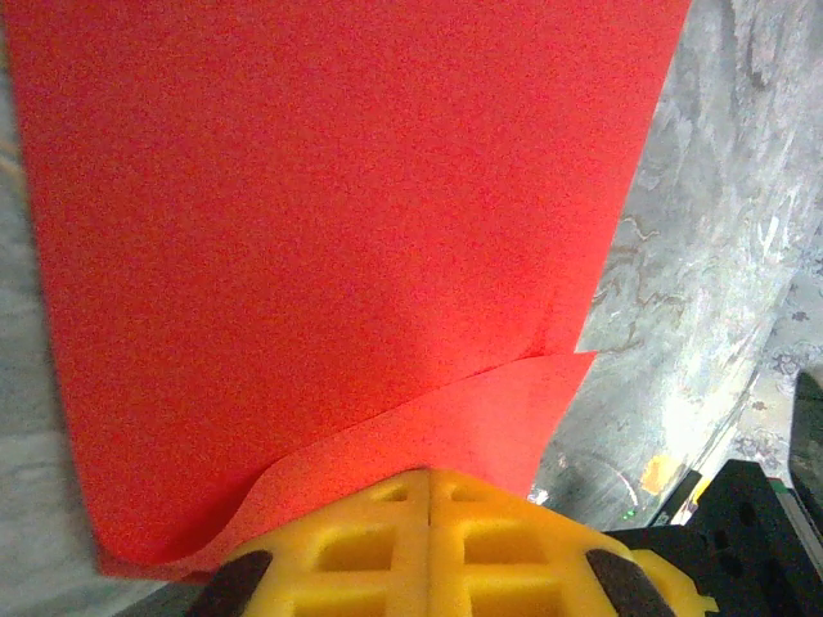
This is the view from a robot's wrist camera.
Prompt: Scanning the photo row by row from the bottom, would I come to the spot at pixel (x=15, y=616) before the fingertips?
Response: Yes.

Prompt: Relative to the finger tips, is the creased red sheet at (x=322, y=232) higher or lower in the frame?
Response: In the frame, the creased red sheet at (x=322, y=232) appears higher than the finger tips.

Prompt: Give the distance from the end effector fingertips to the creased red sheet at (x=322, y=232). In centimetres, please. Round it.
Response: Estimated at 6 cm.

